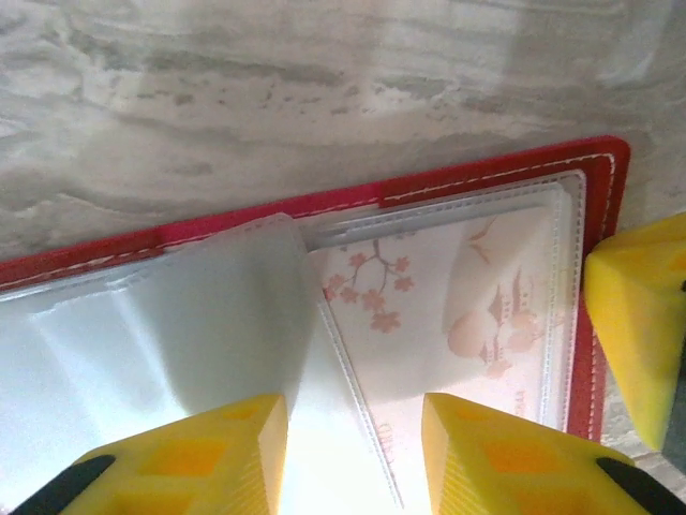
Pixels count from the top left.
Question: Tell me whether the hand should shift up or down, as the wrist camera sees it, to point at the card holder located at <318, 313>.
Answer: up

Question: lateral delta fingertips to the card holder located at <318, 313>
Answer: left by 0.3 inches

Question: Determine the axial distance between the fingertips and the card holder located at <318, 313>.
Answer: 0.2 inches

